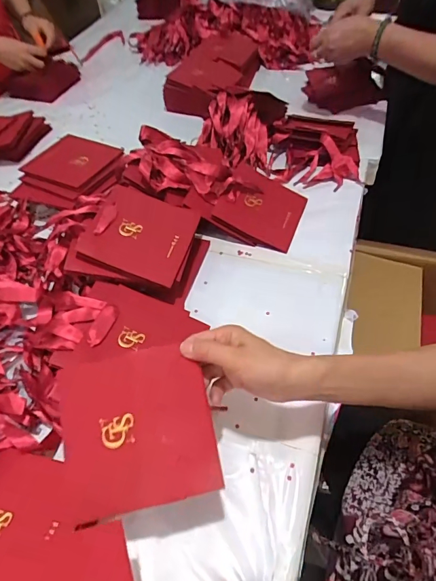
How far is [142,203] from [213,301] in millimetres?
185

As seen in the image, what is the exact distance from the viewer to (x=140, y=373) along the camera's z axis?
386 mm

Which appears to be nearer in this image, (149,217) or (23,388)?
(23,388)

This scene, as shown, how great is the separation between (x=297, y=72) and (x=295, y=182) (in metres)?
0.510

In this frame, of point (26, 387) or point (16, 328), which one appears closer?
point (26, 387)

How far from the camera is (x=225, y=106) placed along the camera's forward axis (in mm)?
764

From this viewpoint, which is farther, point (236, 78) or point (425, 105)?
point (236, 78)

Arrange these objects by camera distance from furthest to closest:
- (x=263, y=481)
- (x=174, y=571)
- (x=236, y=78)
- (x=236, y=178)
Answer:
1. (x=236, y=78)
2. (x=236, y=178)
3. (x=263, y=481)
4. (x=174, y=571)

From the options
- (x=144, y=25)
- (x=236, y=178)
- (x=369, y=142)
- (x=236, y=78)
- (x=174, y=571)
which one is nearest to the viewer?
(x=174, y=571)

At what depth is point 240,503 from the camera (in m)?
0.426

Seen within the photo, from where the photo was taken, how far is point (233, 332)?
15.96 inches

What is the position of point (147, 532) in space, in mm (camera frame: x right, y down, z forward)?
(-74, 254, 414)

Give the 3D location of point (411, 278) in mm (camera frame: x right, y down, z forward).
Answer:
(452, -28, 919)

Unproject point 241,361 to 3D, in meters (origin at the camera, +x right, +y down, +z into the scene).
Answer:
(0.022, 0.068, 0.376)

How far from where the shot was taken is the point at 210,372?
420 mm

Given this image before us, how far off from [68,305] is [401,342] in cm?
86.8

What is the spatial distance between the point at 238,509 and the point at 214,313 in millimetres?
255

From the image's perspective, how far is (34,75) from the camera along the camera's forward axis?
1053mm

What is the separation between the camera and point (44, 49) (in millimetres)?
1048

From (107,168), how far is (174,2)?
3.520 ft

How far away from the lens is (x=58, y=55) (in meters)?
1.145

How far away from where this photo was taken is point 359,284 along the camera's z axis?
0.973 metres

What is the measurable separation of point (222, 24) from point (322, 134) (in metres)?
0.638
